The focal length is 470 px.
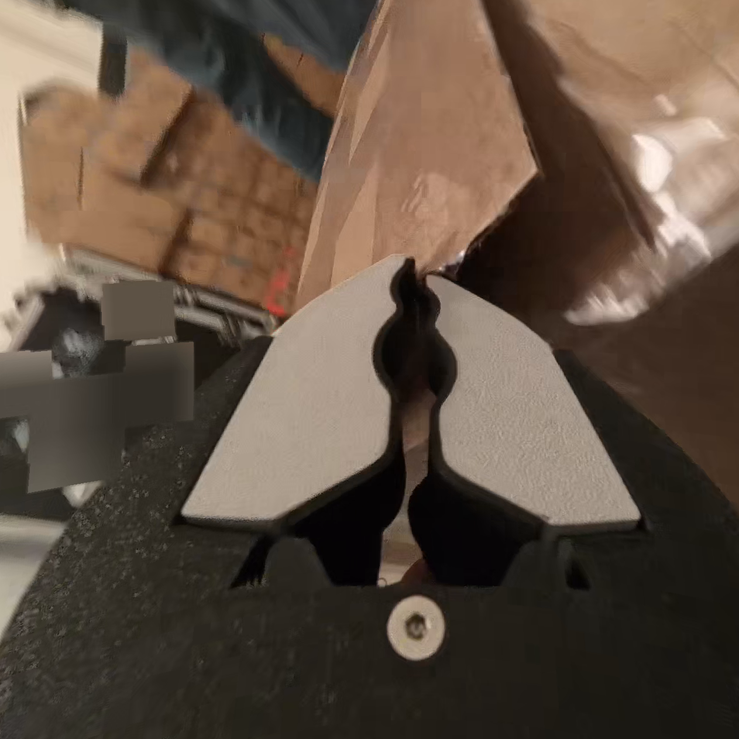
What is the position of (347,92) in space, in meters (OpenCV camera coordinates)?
(-0.022, -0.289, 0.457)

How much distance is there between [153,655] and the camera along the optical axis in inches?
2.11

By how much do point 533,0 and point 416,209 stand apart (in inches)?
3.62

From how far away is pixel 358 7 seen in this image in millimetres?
690

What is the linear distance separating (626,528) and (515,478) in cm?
1.5

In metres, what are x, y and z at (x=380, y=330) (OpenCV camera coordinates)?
(0.003, -0.009, 0.096)

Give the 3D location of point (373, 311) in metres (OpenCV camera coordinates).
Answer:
(0.001, -0.013, 0.101)

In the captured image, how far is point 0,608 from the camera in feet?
6.385

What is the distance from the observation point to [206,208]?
2.090 metres

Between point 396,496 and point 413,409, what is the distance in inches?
3.30

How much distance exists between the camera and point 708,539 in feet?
0.198

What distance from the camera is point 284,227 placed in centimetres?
225.0

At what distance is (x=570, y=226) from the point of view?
0.122 m

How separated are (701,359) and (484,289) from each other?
6.6 cm

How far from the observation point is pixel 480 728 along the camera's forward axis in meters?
0.046

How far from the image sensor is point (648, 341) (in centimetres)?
11.3
